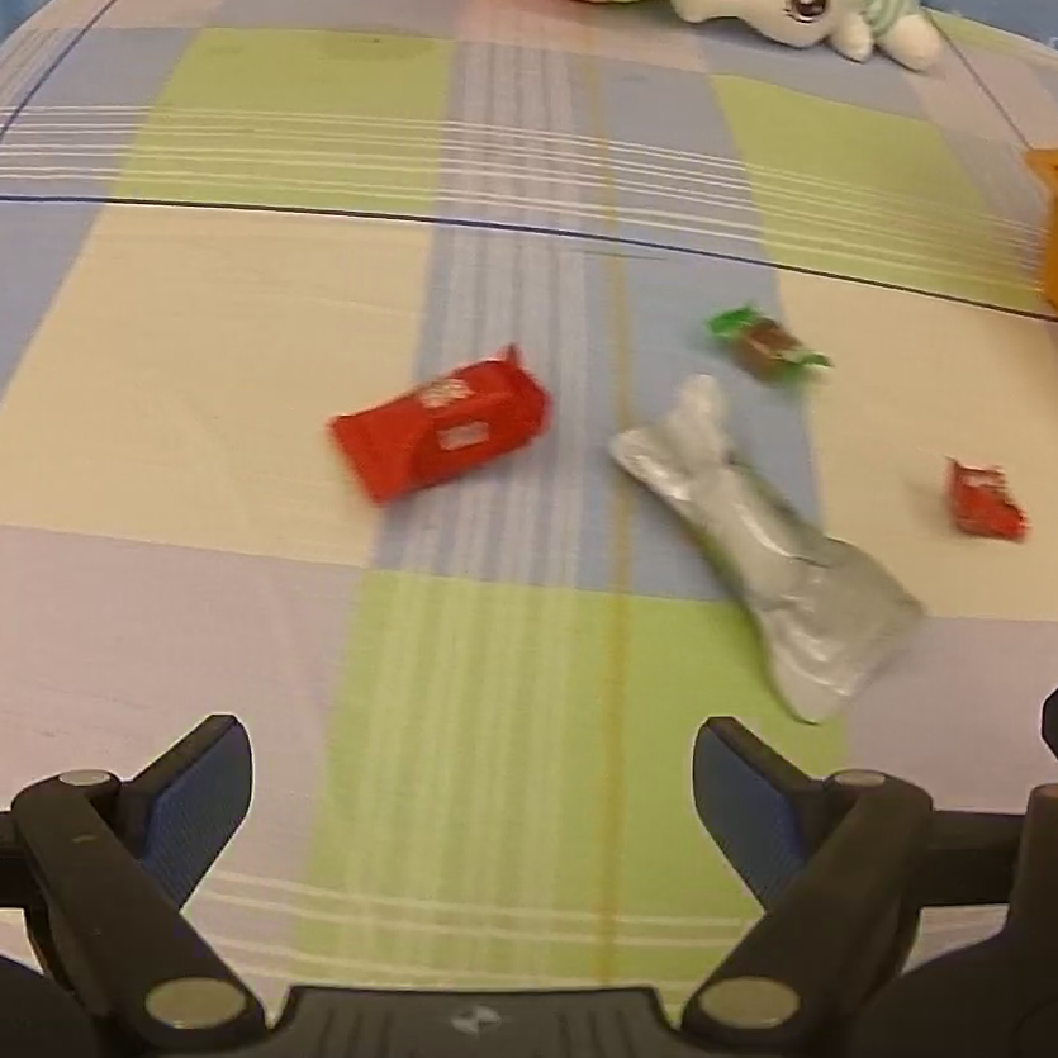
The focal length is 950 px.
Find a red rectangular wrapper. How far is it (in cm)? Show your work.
Location: (442, 436)
Edge pixels: (349, 467), (543, 388)
Size in the image = √((543 − 349)² + (467 − 388)²) = 209 px
True size ≈ 6.6 cm
Distance from the camera = focal length × true size / size in the image = 950 × 6.6 / 209 = 30.0 cm
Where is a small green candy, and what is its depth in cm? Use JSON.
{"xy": [765, 337], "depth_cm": 34.5}
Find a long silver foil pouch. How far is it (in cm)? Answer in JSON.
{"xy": [765, 542], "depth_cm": 27.6}
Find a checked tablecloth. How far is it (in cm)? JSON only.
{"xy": [195, 333], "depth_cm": 33.9}
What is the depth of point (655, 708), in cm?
26.3
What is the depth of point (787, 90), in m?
0.50
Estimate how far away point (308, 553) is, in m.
0.29
